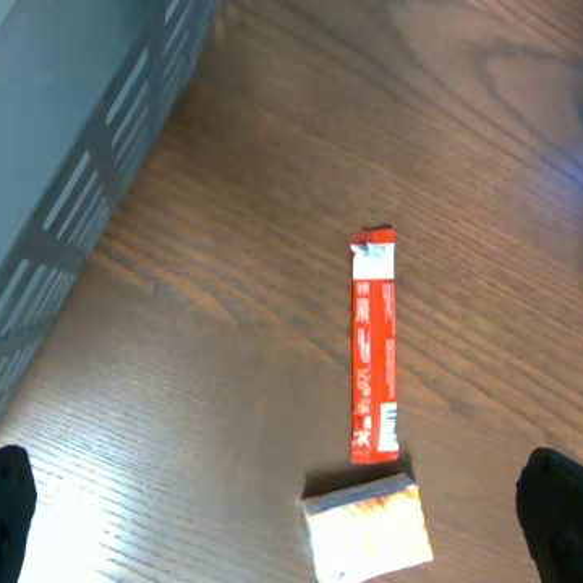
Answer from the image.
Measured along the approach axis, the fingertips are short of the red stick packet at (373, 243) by 27 centimetres.
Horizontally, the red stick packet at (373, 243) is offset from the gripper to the right.
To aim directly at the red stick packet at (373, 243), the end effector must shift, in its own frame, down.
